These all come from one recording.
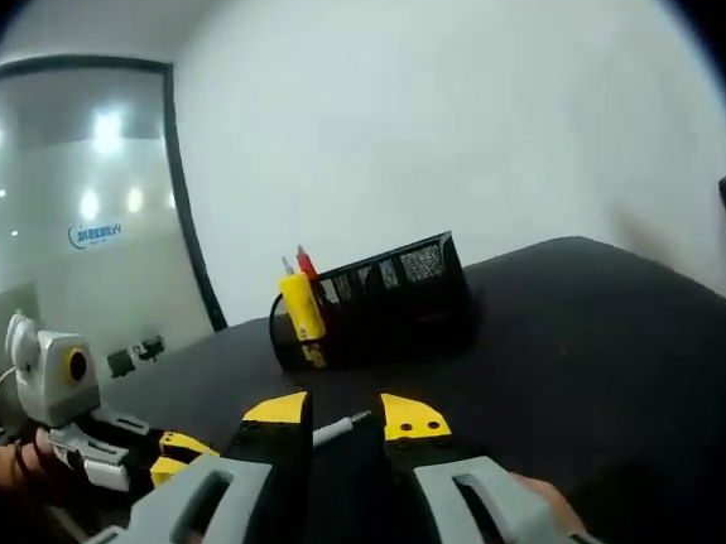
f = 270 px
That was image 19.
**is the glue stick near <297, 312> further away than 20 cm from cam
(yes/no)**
Yes

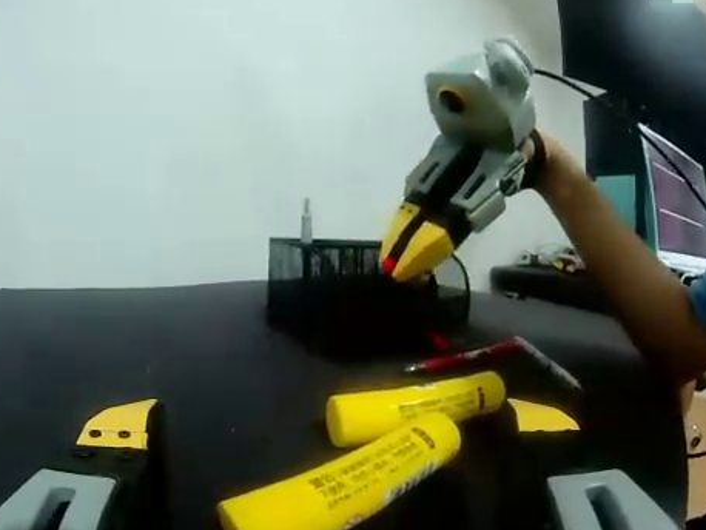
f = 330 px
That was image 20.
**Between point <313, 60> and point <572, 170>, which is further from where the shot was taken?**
point <313, 60>

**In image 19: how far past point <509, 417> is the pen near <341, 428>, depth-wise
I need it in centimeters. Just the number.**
4

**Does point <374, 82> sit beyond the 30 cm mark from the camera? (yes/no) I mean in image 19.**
Yes

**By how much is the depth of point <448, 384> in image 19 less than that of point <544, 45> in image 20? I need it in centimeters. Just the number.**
132

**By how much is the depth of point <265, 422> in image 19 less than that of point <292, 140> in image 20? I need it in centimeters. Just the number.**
58

